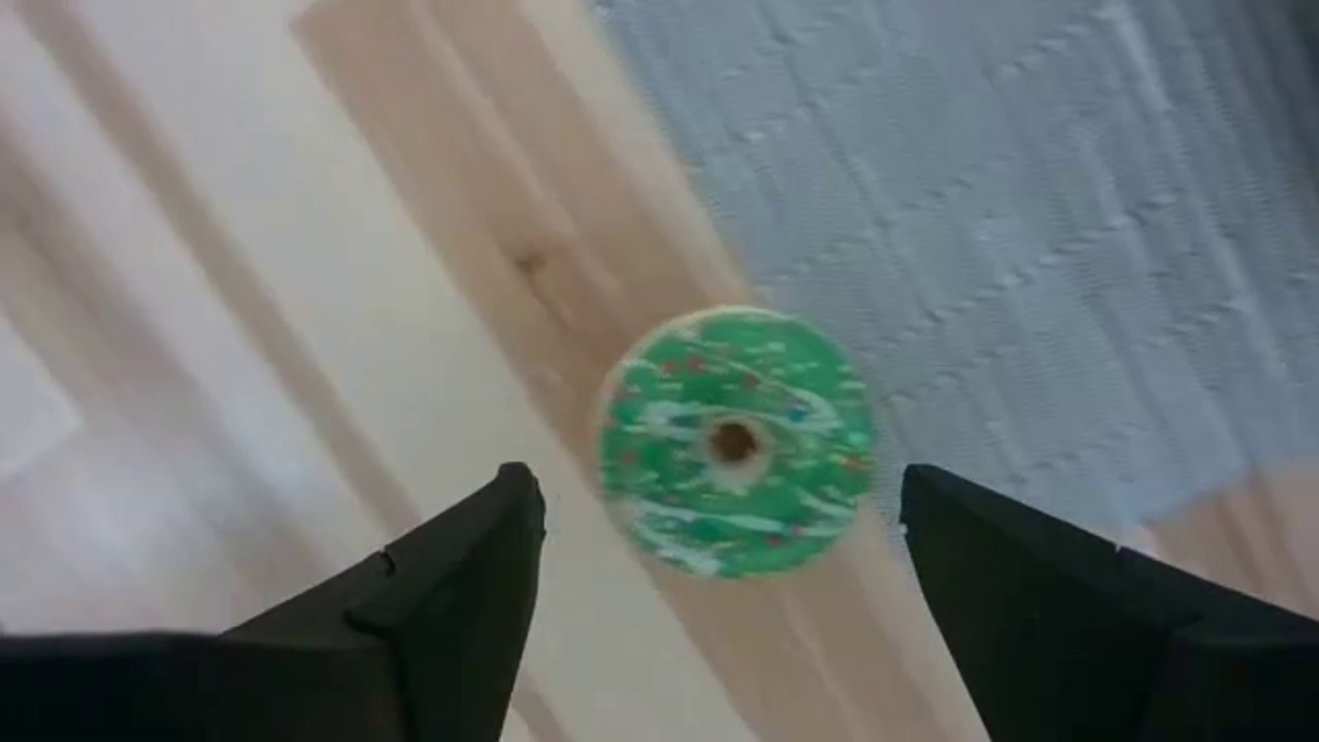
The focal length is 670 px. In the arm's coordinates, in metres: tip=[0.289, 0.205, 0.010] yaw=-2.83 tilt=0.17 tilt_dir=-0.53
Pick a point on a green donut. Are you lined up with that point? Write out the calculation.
Green donut: pixel (736, 437)
Where the gripper would land: (727, 479)
Error right in the image ≈ 0.002 m
Error up in the image ≈ 0.007 m
Image right, in the arm's axes = (cos(yaw), sin(yaw)) = (cos(-2.83), sin(-2.83)) = (-0.952, -0.307)
Image up, in the arm's axes = (-sin(yaw), cos(yaw)) = (0.307, -0.952)
Move = error right * image right + error up * image up = 0.002 * (-0.952, -0.307) + 0.007 * (0.307, -0.952) = (0.000, -0.007) m
New position = tip + move = (0.289, 0.205) + (0.000, -0.007) = (0.289, 0.198) m
Distance to move = sqrt(0.000^2 + (-0.007)^2) = 0.007 m
Lined up (within 0.02 m)? 0.007 < 0.02, so yes
